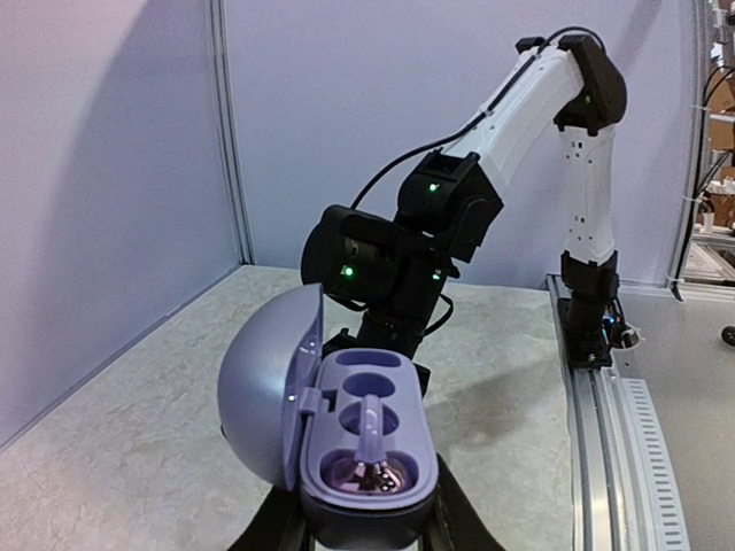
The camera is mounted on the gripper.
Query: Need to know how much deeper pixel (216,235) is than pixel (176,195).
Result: Along the optical axis, pixel (216,235) is offset behind pixel (176,195) by 138 mm.
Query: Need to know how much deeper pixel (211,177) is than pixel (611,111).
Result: Along the optical axis, pixel (211,177) is offset behind pixel (611,111) by 509 mm.
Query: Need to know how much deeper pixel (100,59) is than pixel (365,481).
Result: Along the optical axis, pixel (100,59) is offset behind pixel (365,481) by 445 mm.
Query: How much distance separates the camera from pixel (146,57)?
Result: Seen from the camera, pixel (146,57) lies at a depth of 608 mm.
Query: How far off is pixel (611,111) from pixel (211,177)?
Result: The distance from pixel (211,177) to pixel (611,111) is 812 mm.
